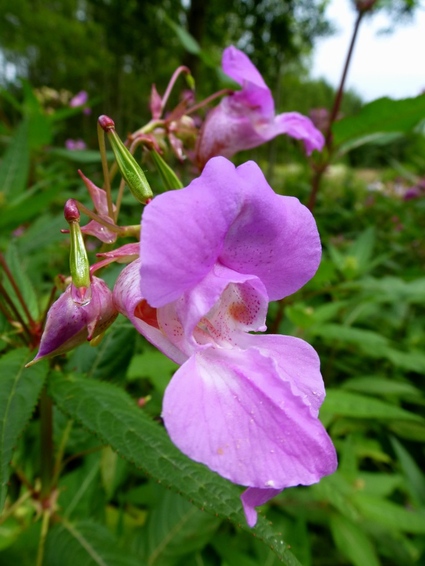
depth reading for the surface at 280,283: 4.0 in
the green seed pod at 127,164 camera distance: 3.7 in
the flower petal at 226,234 depth (from camera): 3.6 in
the surface at 227,388 vs the surface at 76,397 closest: the surface at 227,388
